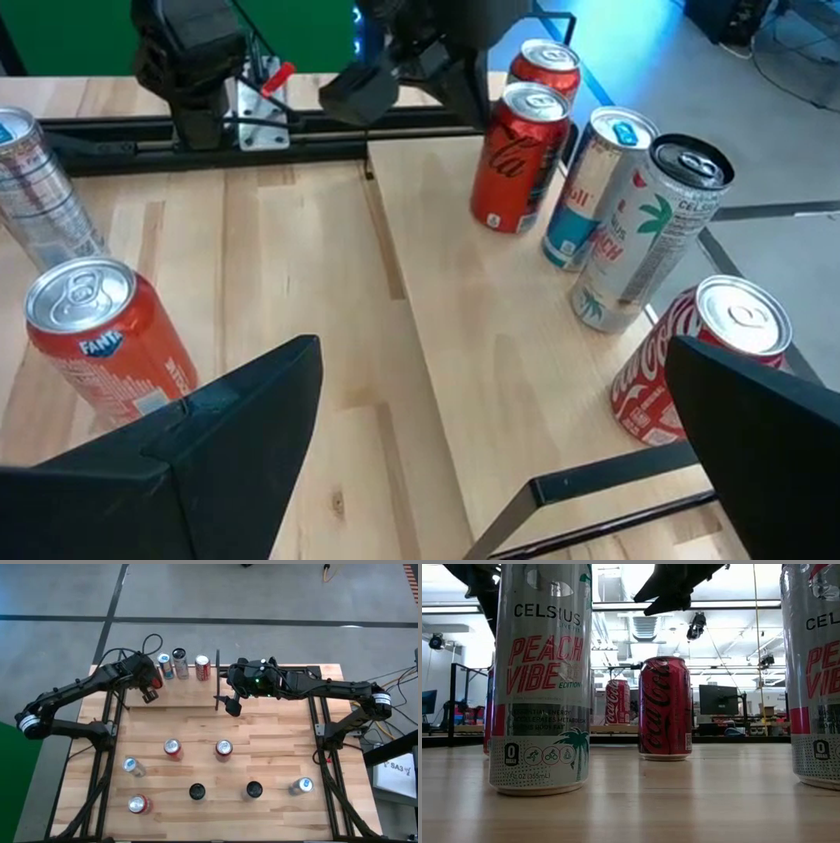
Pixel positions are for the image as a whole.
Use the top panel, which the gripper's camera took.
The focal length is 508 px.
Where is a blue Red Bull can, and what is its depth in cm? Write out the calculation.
Location: (596, 185)
Edge pixels: (549, 260), (630, 111)
Apparent span = sqrt((630 - 549)**2 + (260 - 111)**2) = 170 px
Real span ~ 13.7 cm
Depth = focal length * real span / apparent span = 508 * 13.7 / 170 = 40.9 cm
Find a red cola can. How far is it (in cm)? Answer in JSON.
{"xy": [650, 383], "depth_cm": 31.2}
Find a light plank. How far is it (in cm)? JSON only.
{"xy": [478, 359], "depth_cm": 37.8}
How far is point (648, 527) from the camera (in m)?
0.358
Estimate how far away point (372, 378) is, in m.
0.405
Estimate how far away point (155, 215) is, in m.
0.483
